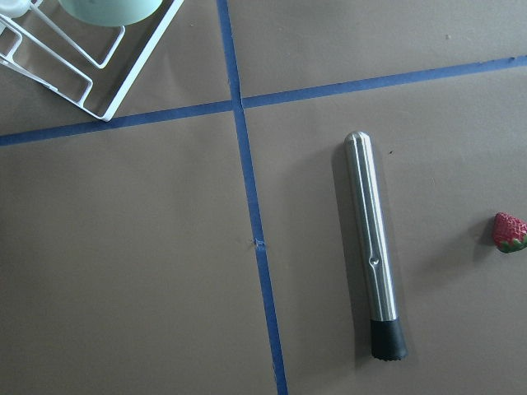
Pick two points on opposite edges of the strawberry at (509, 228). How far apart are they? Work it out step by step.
Real span ≈ 3.4 cm
Edges: (509, 215), (509, 252)
Apparent span = 252 - 215 = 37 px
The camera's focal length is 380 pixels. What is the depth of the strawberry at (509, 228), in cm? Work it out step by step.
Distance from the camera = focal length * real span / apparent span = 380 * 3.4 / 37 = 34.9 cm
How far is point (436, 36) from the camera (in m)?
0.360
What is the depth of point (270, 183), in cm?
36.1
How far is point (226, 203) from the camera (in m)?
0.361
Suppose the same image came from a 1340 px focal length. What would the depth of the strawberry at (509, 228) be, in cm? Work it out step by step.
Distance from the camera = focal length * real span / apparent span = 1340 * 3.4 / 37 = 123.1 cm
